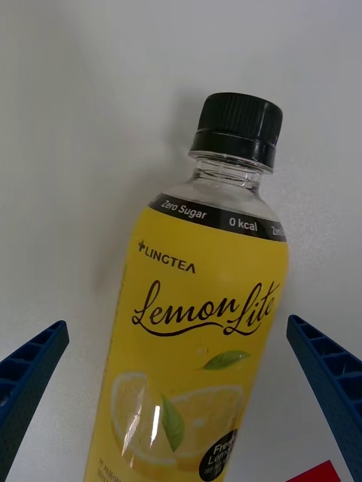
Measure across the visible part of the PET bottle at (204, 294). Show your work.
True size ~ 5.7 cm
Opposite edges: (122, 279), (276, 309)
Size in the image = sqrt((276 - 122)**2 + (309 - 279)**2) = 157 px
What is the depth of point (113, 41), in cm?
13.4
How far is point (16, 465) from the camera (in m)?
0.17
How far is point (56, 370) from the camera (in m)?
0.16
